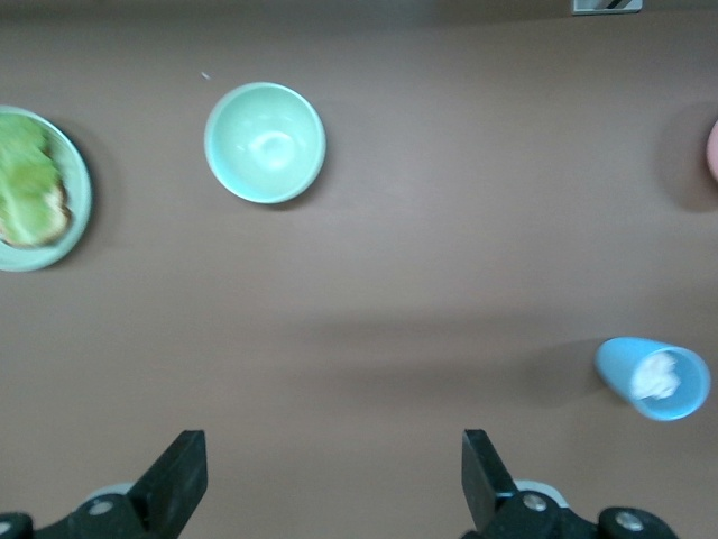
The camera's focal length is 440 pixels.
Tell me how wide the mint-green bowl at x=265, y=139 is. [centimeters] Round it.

14 cm

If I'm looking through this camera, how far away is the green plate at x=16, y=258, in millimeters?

557 mm

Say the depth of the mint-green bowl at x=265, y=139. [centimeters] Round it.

54 cm

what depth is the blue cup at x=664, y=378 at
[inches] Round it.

19 in

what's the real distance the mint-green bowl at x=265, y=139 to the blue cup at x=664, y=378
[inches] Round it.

22 in

